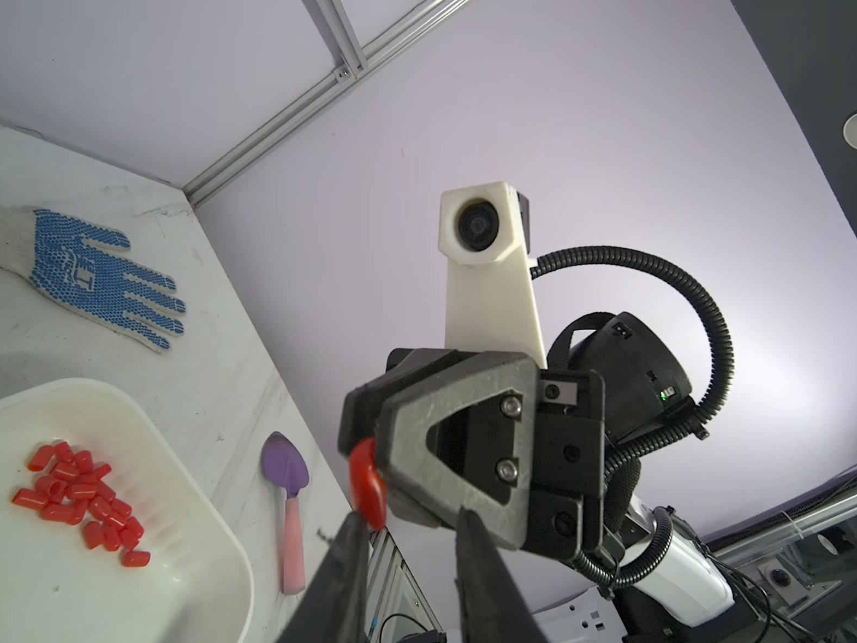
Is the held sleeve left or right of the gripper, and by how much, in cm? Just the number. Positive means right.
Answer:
-1.2
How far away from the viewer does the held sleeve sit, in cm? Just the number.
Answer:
8.8
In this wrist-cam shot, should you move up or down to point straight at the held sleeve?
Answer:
up
